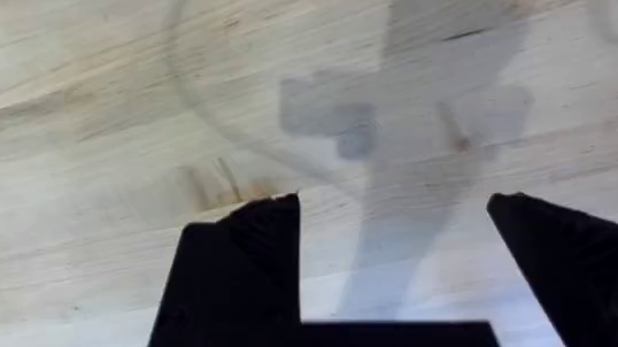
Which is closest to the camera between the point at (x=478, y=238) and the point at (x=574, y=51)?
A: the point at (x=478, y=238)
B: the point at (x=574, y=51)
B
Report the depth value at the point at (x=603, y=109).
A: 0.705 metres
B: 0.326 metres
B
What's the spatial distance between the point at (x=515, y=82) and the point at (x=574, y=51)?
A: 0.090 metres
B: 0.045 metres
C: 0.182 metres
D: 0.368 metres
B
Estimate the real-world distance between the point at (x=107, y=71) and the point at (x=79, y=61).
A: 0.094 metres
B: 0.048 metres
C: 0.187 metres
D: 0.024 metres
D
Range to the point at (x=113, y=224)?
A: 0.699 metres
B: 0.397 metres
B
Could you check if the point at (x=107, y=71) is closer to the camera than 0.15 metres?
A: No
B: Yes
A
